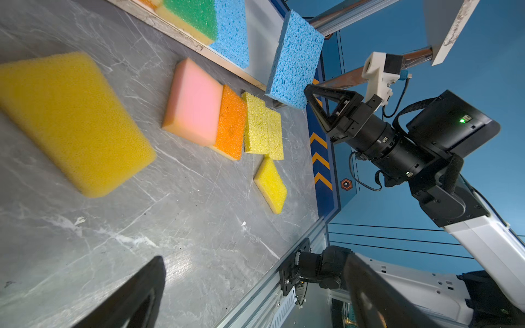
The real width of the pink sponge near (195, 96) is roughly 74mm.
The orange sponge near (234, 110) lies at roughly 342mm from the camera.
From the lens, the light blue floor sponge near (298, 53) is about 291mm away.
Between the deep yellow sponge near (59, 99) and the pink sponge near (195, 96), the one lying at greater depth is the pink sponge.
